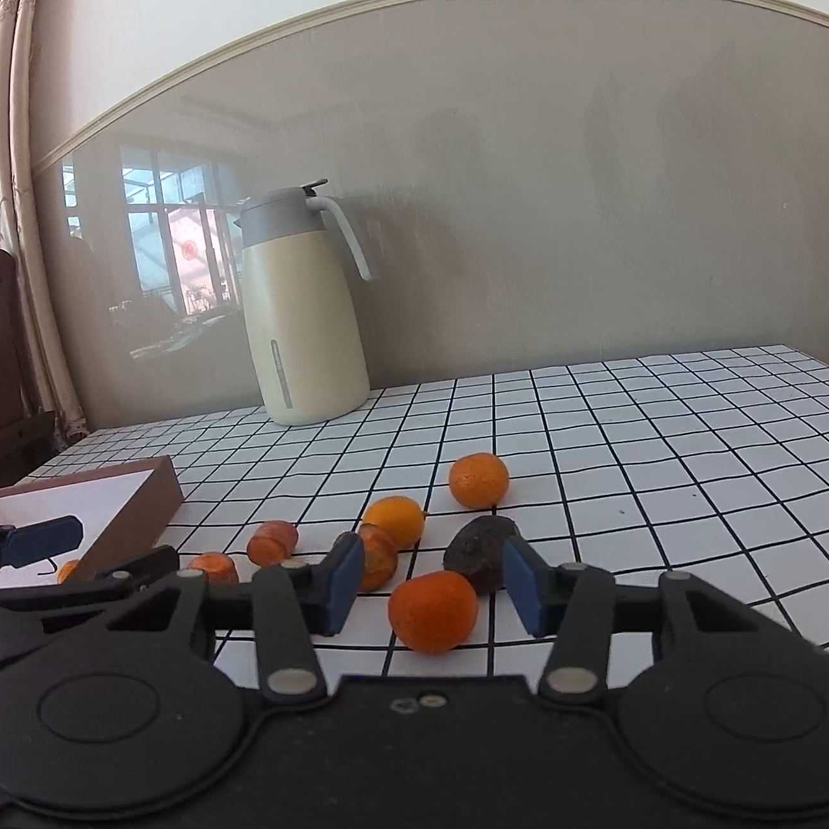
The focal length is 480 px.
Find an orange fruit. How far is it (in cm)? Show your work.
Pixel: (479, 479)
Edges: (449, 481), (509, 481)
Size in the image = 509 - 449 = 60 px
Actual size ≈ 3.9 cm
Distance = focal length · actual size / size in the image = 480 · 3.9 / 60 = 31.2 cm
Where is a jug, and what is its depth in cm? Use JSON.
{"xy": [298, 309], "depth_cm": 49.4}
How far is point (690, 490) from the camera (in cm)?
28.2
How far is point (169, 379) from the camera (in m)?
0.698
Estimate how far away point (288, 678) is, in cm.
5.7
